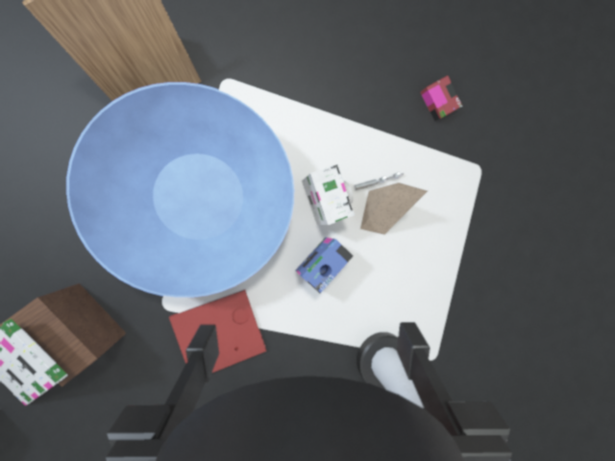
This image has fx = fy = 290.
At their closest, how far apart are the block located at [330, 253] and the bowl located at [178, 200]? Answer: around 0.057 m
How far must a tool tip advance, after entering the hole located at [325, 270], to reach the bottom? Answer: around 0.029 m
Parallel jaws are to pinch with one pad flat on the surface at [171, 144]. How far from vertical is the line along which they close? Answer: around 44 degrees
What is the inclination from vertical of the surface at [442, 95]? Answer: around 90 degrees
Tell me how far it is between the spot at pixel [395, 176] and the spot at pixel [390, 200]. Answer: around 0.087 m
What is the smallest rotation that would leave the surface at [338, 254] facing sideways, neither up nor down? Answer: around 90 degrees
